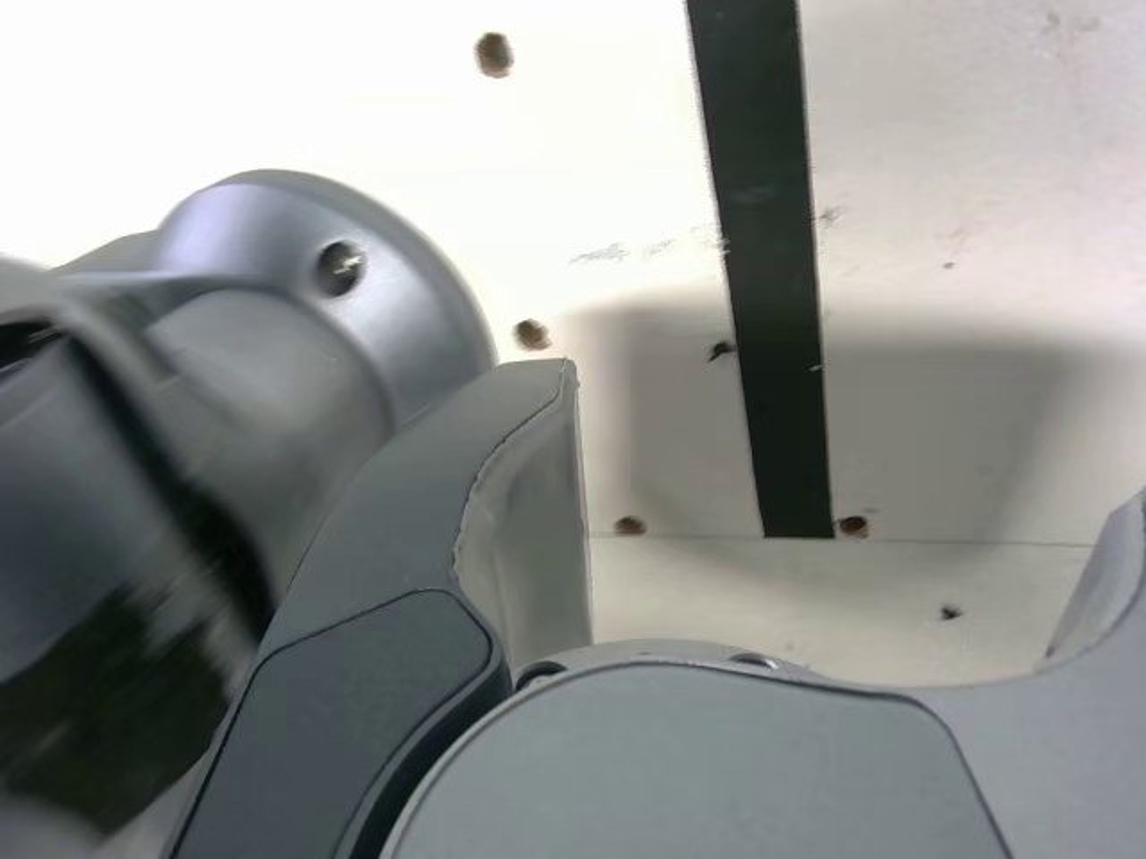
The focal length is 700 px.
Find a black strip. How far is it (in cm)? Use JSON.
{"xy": [745, 40], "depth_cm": 13.2}
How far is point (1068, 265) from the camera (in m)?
0.14
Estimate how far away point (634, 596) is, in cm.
23.8
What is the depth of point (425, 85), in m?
0.15
